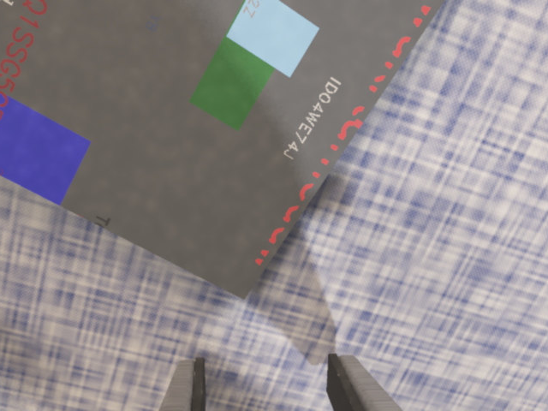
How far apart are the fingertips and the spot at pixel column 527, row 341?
About 2.8 inches straight-line.
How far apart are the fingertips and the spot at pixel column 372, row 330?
About 1.2 inches straight-line.
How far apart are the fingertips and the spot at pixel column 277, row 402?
About 0.6 inches straight-line.
